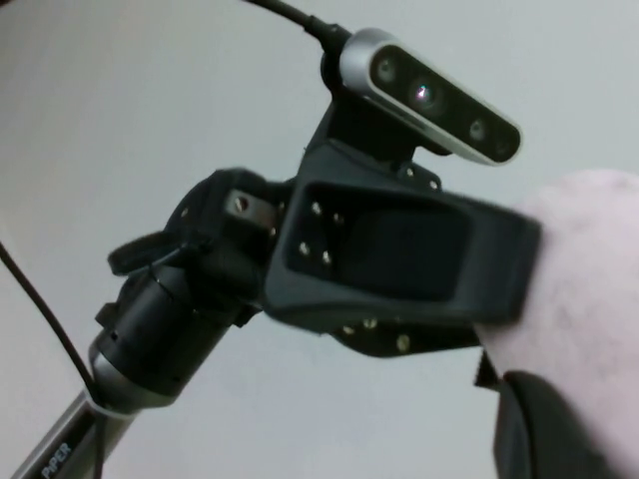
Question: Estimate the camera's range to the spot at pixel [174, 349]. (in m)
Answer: 0.298 metres.

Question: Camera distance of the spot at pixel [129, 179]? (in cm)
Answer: 71.0 centimetres.

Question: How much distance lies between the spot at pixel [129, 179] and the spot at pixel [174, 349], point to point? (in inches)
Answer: 18.1 inches.

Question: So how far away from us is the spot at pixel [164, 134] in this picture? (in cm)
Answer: 69.4 centimetres.

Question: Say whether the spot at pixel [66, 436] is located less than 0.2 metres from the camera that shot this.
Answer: No.

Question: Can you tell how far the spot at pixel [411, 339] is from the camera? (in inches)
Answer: 8.2 inches.

